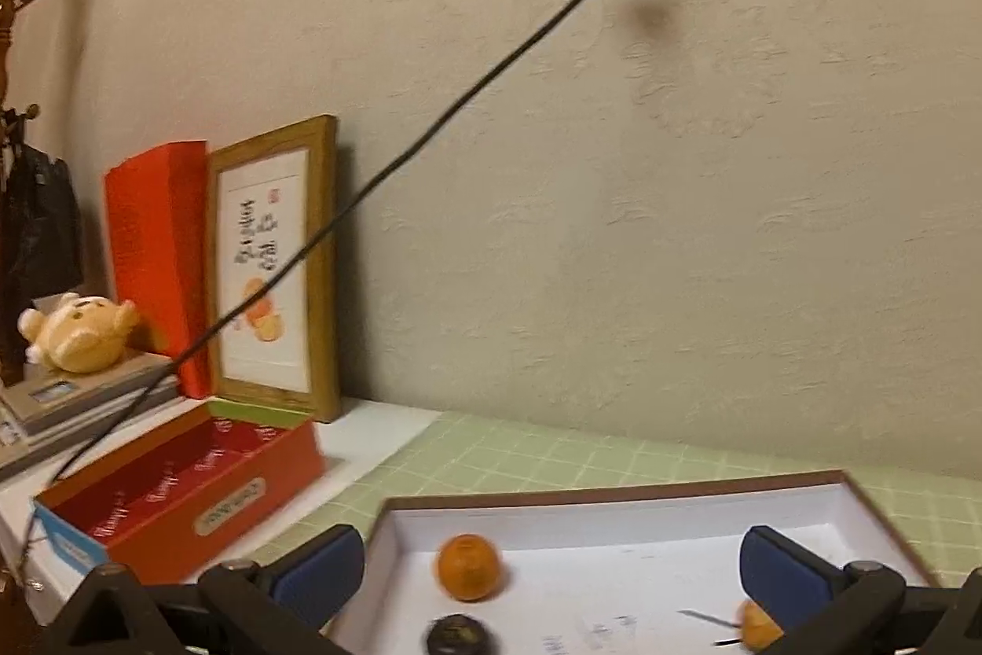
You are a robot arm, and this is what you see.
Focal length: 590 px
Prompt: Can you see whether the red box located at 121,517 or the bright orange round fruit located at 470,570 is farther from the camera?
a: the bright orange round fruit
b: the red box
Response: b

Prompt: width check, the bright orange round fruit located at 470,570 vs 0.02 m: is it wider
a: No
b: Yes
Response: b

Prompt: How far is the red box located at 121,517 located from the bright orange round fruit located at 470,570?
a: 0.265 m
b: 0.189 m
c: 0.371 m
d: 0.134 m
Response: c

